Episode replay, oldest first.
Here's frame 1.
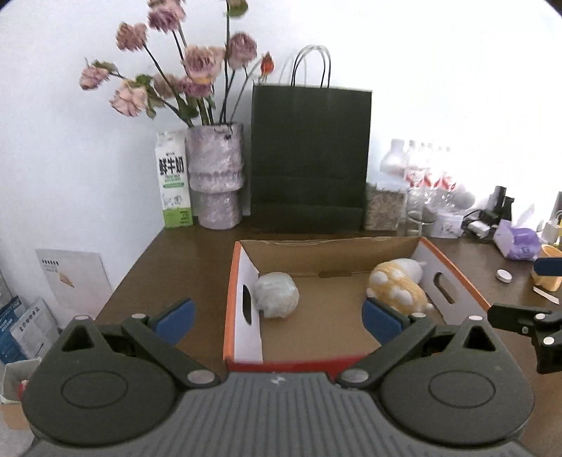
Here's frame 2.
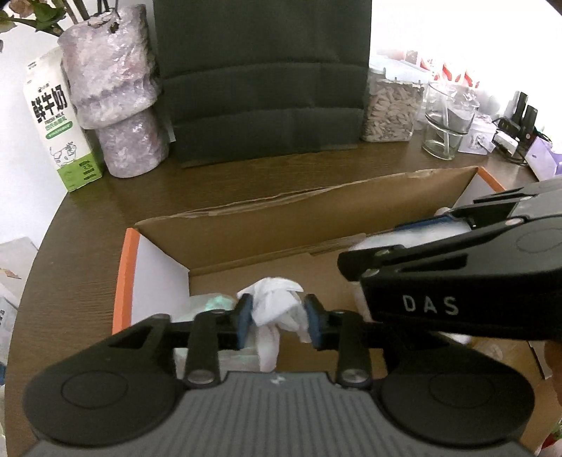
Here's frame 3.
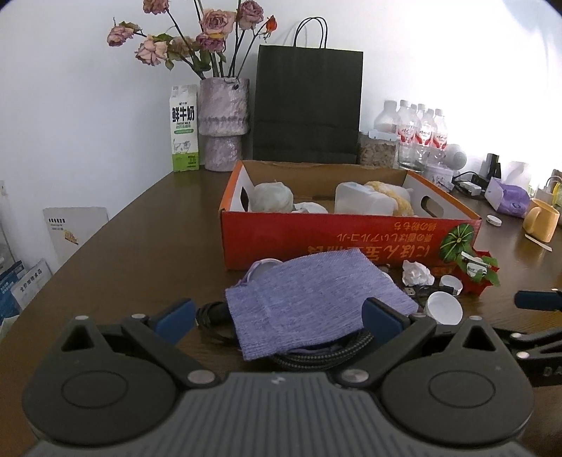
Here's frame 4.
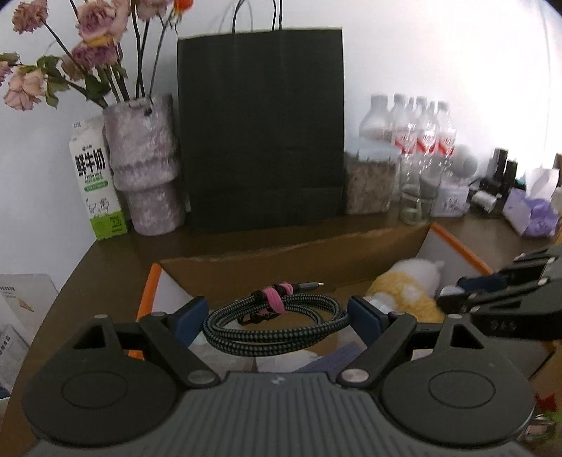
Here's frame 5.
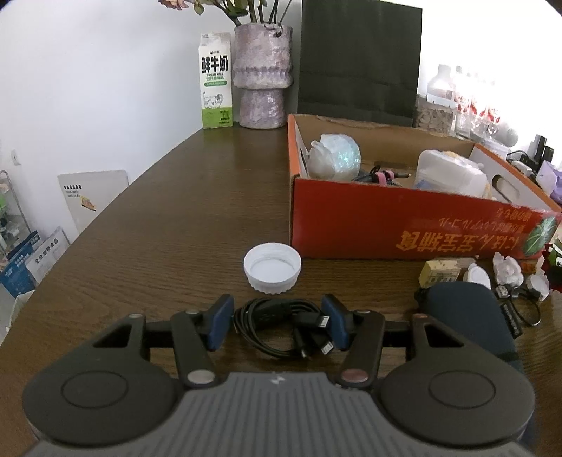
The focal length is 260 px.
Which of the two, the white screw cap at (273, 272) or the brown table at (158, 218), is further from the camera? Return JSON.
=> {"result": "brown table"}
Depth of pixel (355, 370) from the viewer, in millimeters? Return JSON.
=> {"result_mm": 62}
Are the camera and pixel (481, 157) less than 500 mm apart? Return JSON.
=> {"result": true}
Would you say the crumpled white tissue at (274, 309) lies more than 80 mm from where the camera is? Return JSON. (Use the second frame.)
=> {"result": true}
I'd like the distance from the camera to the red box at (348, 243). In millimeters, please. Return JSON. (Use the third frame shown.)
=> {"result_mm": 268}
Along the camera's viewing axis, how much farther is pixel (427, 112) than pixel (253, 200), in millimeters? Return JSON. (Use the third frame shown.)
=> {"result_mm": 238}
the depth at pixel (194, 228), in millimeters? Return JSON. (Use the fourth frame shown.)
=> {"result_mm": 445}
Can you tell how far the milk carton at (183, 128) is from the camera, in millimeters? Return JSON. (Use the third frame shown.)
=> {"result_mm": 602}
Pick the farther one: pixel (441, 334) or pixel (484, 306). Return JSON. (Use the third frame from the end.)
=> {"result": "pixel (484, 306)"}
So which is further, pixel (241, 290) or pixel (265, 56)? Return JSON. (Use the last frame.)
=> {"result": "pixel (265, 56)"}
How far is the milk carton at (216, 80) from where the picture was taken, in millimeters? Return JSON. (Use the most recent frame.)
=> {"result_mm": 499}
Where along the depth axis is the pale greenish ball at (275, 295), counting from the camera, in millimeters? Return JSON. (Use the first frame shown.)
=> {"result_mm": 327}
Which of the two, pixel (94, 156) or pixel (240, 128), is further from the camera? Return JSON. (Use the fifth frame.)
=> {"result": "pixel (94, 156)"}
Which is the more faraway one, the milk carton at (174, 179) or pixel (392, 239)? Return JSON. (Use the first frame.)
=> {"result": "milk carton at (174, 179)"}
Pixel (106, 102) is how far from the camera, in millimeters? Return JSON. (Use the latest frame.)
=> {"result_mm": 621}
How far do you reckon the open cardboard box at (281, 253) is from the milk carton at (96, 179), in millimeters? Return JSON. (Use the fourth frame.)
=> {"result_mm": 369}
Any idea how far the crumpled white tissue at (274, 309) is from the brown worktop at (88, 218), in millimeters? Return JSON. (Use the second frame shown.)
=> {"result_mm": 300}
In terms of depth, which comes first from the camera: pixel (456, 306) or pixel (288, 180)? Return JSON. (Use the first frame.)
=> {"result": "pixel (456, 306)"}
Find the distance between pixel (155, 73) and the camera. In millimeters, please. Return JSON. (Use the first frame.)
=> {"result_mm": 530}
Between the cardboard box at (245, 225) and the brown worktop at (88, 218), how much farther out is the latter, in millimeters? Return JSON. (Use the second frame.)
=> {"result_mm": 90}
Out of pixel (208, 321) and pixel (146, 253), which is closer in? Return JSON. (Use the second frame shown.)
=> {"result": "pixel (208, 321)"}
